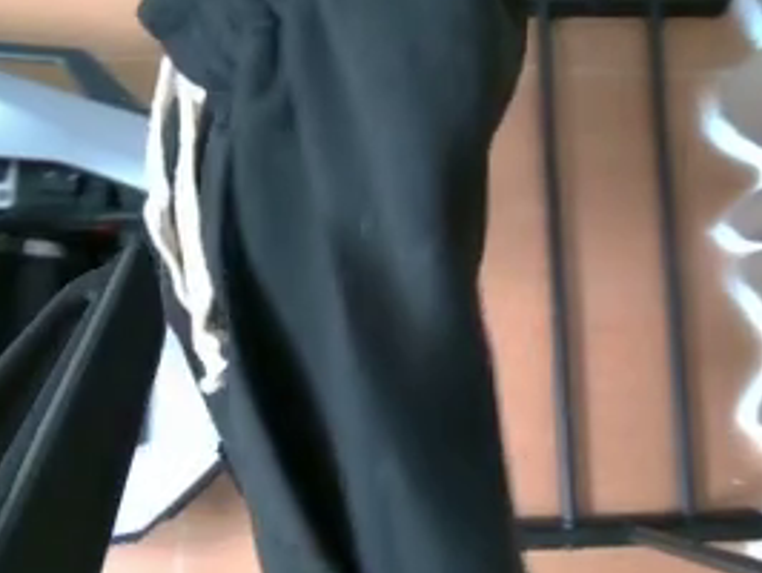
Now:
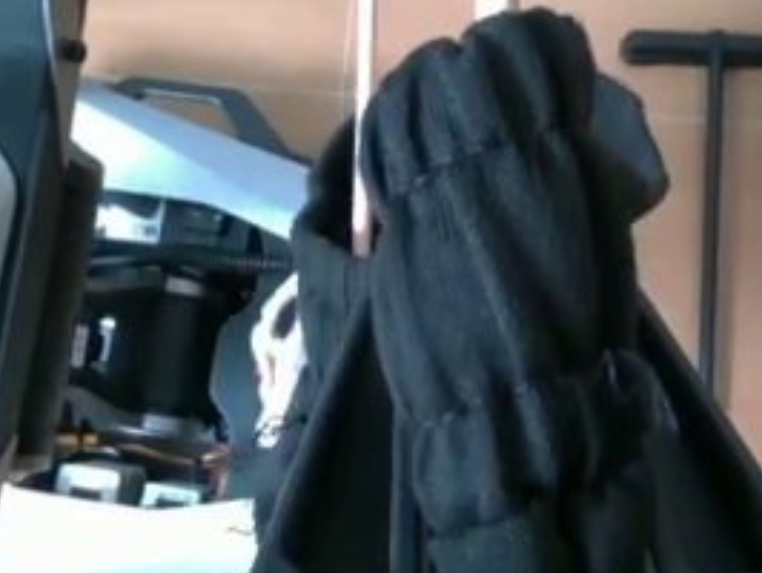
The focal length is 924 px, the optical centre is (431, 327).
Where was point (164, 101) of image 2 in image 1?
[7, 63]
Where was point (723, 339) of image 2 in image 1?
[571, 268]
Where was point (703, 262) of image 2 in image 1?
[546, 199]
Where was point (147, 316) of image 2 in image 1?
[7, 281]
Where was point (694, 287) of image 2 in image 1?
[541, 220]
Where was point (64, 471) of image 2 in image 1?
out of view
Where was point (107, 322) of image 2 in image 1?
out of view
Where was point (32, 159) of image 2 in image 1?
out of view
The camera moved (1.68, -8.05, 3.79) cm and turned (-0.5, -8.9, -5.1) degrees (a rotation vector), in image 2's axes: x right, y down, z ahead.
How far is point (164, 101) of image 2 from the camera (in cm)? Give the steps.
Match in image 1: (7, 63)
Lens distortion: small
With the camera's turn undone = (7, 63) rotated by (0.5, 8.9, 5.1) degrees = (193, 40)
Shift in y = 40 - 101 = -61 px
Pixels from centre = 40 - 327 = -287 px
Depth = (focal length · move down - pixels from centre · move ahead) / shift = (924 · (-8.05) - (-287) · 3.79) / (-61) = (-7438.2 - (-1087.73)) / (-61) = -6350.47 / (-61) = 104.1 cm
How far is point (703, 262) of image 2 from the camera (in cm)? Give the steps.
Match in image 1: (546, 199)
Lens distortion: small
With the camera's turn undone = (546, 199) rotated by (0.5, 8.9, 5.1) degrees = (708, 204)
Shift in y = 204 - 262 = -58 px
Pixels from centre = 204 - 327 = -123 px
Depth = (focal length · move down - pixels from centre · move ahead) / shift = (924 · (-8.05) - (-123) · 3.79) / (-58) = (-7438.2 - (-466.17)) / (-58) = -6972.03 / (-58) = 120.2 cm
